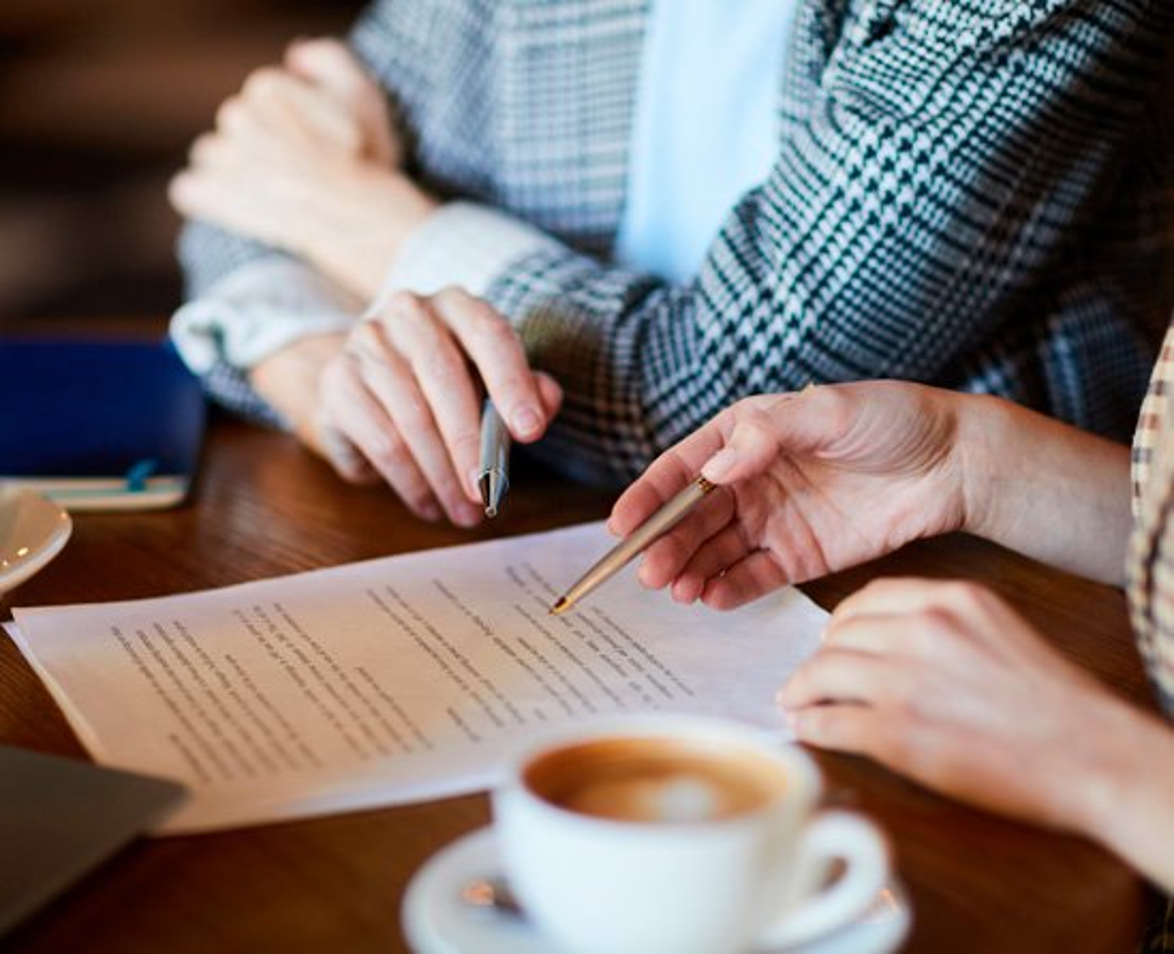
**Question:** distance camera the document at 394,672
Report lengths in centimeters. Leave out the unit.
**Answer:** 84.3

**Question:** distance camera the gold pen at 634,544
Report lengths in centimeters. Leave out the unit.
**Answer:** 87.9

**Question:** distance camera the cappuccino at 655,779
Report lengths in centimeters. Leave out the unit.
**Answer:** 66.2

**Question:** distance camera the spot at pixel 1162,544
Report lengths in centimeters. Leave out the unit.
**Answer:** 77.0

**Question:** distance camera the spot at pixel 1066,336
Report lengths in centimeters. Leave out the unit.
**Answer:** 110.3

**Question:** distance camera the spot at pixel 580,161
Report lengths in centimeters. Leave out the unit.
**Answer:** 126.8

